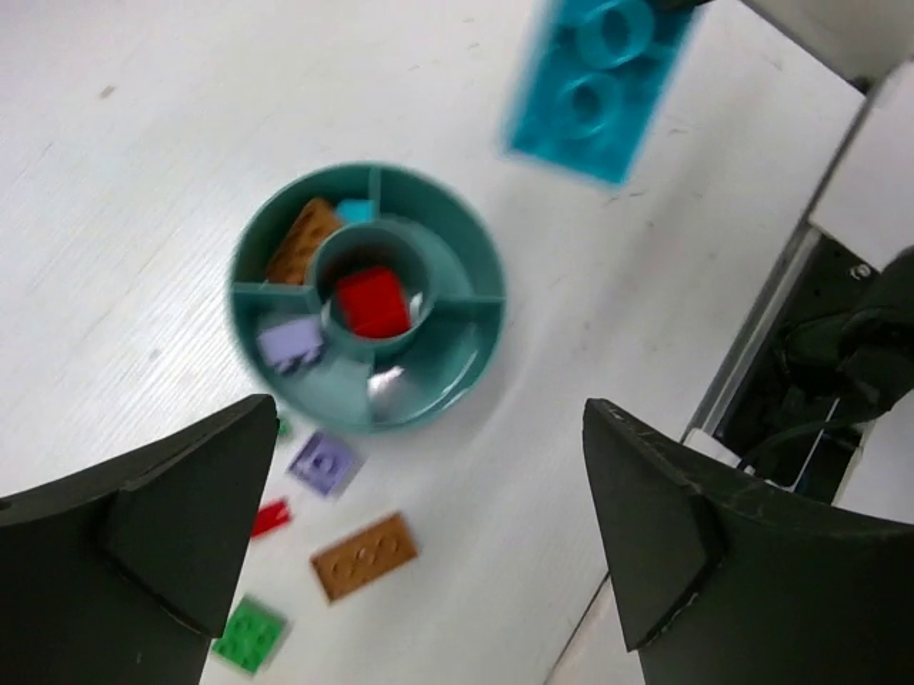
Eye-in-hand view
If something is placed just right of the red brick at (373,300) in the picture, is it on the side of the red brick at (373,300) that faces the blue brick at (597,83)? Yes.
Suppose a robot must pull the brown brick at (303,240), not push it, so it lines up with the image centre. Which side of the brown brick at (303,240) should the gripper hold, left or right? Right.
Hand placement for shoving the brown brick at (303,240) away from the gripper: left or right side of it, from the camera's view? Right.
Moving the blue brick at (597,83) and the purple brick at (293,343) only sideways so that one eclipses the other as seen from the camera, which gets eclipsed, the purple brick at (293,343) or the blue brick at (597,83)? The purple brick.
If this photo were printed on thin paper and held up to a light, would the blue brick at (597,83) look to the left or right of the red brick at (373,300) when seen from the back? Left.
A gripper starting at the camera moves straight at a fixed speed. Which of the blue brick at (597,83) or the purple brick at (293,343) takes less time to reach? The blue brick.
